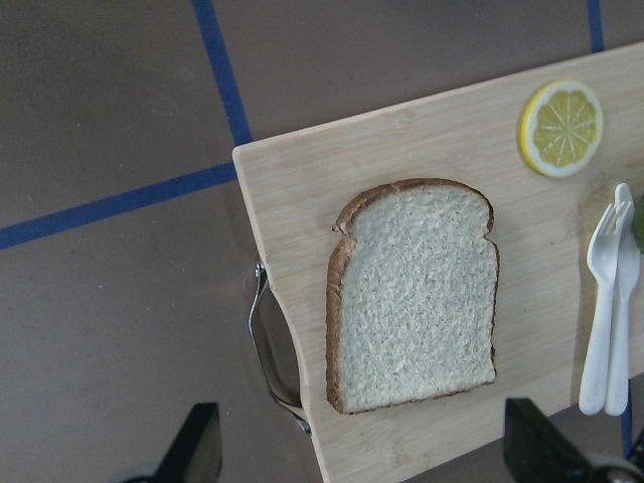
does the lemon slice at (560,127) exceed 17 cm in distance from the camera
yes
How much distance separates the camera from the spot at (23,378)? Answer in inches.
9.5 in from the camera.
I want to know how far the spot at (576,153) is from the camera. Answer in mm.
Close to 294 mm.
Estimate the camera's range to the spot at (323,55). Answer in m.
Estimated at 0.249 m.
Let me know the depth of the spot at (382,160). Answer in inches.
The camera is 10.3 in from the spot at (382,160).
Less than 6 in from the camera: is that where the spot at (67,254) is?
no
